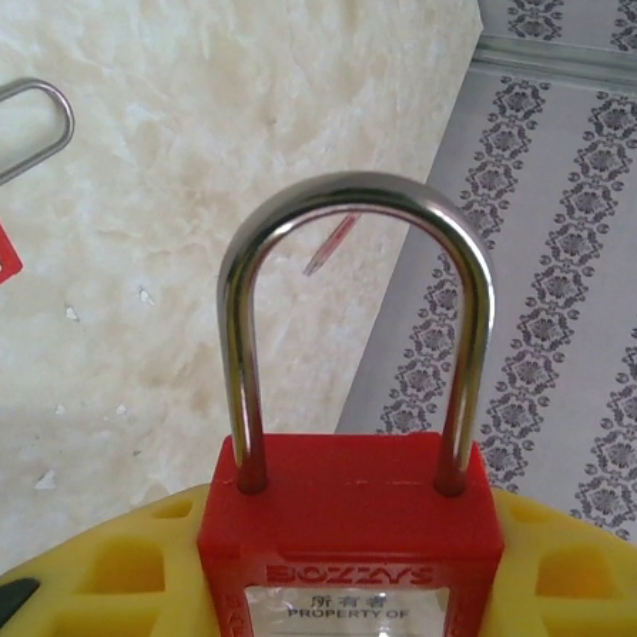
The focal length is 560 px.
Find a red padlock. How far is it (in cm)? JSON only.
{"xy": [366, 549], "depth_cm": 6.9}
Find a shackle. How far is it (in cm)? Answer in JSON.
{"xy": [372, 193], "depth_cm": 6.0}
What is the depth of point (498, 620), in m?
0.061
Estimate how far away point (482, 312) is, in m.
0.067
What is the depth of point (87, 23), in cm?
24.5
